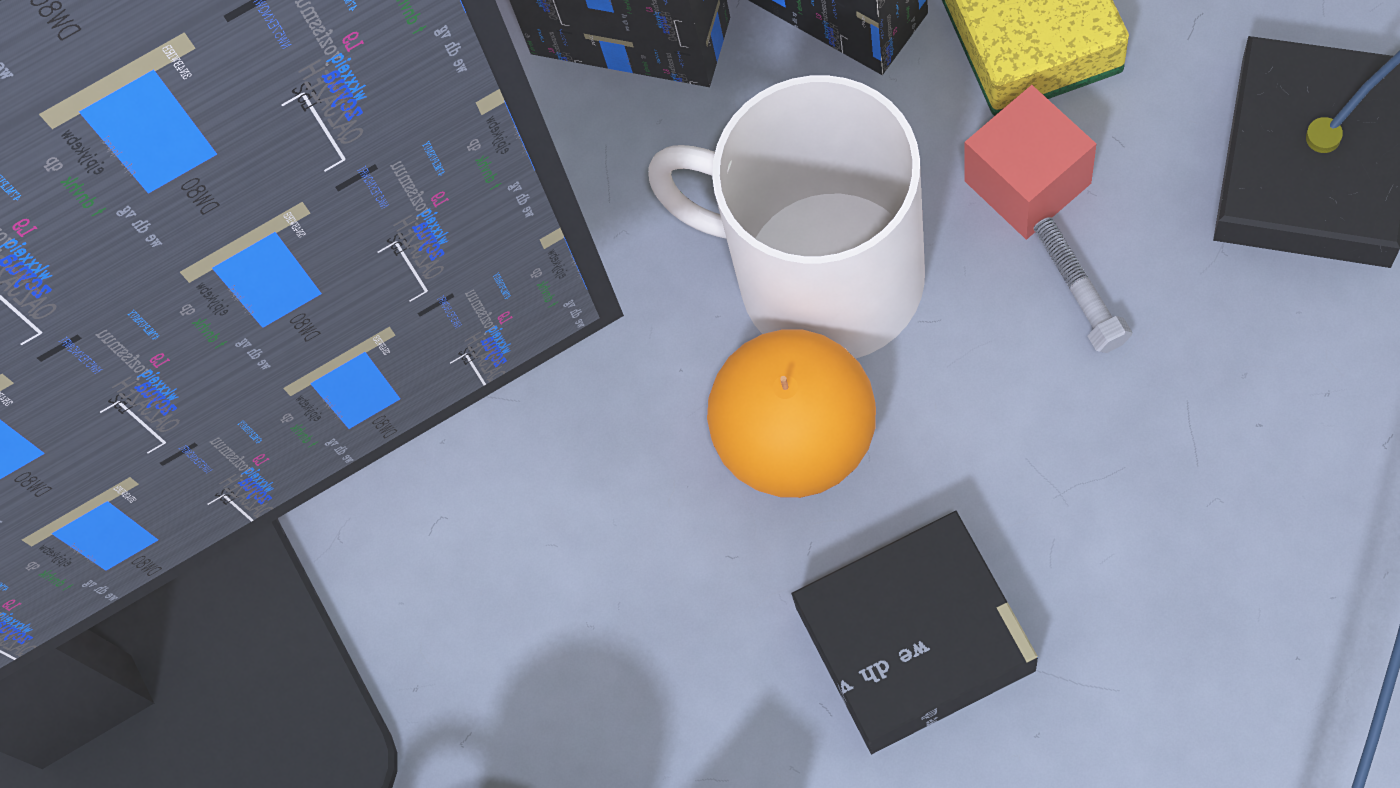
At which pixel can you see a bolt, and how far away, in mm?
(1083, 290), 921 mm

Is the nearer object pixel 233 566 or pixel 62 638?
pixel 62 638

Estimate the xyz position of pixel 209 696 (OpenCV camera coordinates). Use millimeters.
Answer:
(-212, 131, 908)

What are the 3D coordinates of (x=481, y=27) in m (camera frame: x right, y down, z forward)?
(-0.062, -0.103, 0.593)

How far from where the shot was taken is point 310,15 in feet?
1.792

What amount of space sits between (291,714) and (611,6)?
34.1cm

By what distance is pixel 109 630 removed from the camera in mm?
924

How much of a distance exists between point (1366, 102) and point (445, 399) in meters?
0.431

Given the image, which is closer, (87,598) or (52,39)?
(52,39)

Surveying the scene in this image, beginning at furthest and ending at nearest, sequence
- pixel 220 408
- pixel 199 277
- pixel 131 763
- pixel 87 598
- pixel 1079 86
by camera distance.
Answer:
pixel 1079 86 > pixel 131 763 > pixel 87 598 > pixel 220 408 > pixel 199 277

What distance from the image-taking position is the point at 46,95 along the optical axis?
0.518 meters

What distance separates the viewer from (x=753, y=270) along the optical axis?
0.868 metres

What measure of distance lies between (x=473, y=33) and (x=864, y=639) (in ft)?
1.190

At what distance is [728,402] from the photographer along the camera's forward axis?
87.4 cm

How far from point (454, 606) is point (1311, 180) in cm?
41.7

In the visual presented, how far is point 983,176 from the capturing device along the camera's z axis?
0.933m

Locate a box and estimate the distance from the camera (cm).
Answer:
(915, 632), 86.1 cm

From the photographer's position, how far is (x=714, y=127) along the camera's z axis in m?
0.983

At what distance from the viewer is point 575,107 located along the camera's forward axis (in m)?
0.996
